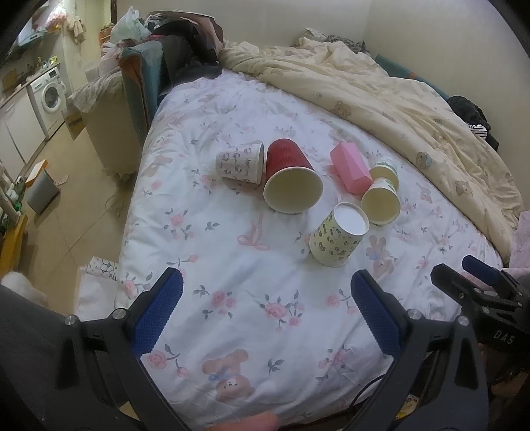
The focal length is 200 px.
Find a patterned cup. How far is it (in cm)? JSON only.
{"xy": [332, 244], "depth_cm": 24.9}
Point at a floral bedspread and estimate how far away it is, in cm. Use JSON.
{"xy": [265, 328], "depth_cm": 20.5}
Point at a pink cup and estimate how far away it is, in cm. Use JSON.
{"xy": [348, 160], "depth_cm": 35.9}
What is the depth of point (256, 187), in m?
0.342
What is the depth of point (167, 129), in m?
0.397
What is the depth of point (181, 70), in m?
0.713
